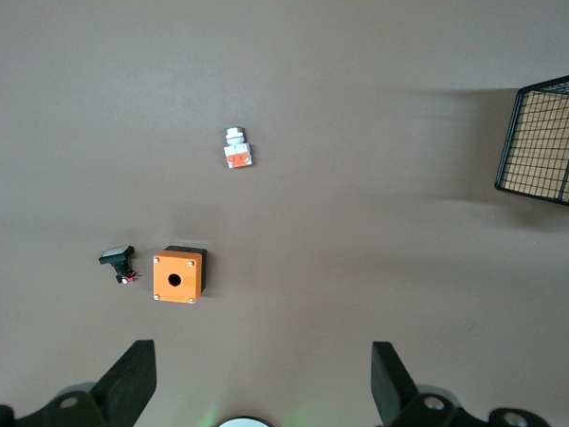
Question: Depth reading at the spot at [357, 119] in cm?
Answer: about 59.0 cm

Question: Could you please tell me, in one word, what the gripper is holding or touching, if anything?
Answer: Nothing

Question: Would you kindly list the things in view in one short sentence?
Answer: In view are an orange and black block with a hole, a small white and orange object, a small black object with a red part, part of a black wire basket, black gripper fingers and a partly visible round, pale object at the bottom edge, all against a plain grey surface.

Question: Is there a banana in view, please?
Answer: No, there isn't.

